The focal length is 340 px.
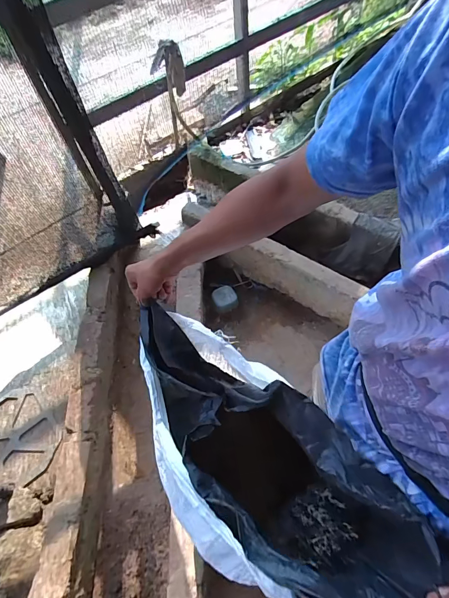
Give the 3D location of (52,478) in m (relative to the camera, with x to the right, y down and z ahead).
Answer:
(-0.652, 0.684, 1.301)

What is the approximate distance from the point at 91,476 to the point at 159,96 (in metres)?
1.710

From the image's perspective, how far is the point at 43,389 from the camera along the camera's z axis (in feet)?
4.818

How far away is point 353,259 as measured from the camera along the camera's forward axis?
1556mm

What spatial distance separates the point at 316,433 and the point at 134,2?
1.696 m

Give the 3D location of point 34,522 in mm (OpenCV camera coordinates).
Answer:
(-682, 803, 1228)

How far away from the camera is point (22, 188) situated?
114.6 centimetres

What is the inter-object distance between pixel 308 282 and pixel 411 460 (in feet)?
3.533

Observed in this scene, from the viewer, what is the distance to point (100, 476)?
1.256 metres

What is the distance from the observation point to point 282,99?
2.266 meters

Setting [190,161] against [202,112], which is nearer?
[190,161]

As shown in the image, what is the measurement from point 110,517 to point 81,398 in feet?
1.419

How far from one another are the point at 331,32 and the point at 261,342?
2.119 m

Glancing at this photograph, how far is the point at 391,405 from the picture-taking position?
14.15 inches

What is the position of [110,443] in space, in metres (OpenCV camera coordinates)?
(-0.441, 0.562, 1.330)

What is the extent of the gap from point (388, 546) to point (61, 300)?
1.604m

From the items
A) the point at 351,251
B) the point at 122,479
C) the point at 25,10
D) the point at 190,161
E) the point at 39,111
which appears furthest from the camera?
the point at 190,161

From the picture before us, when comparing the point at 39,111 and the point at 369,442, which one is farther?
the point at 39,111

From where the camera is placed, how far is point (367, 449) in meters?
0.453

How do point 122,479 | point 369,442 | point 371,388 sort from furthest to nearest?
1. point 122,479
2. point 369,442
3. point 371,388

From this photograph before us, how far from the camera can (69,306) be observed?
1657mm

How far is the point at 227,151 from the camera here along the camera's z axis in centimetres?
209.0

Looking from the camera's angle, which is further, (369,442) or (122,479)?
(122,479)
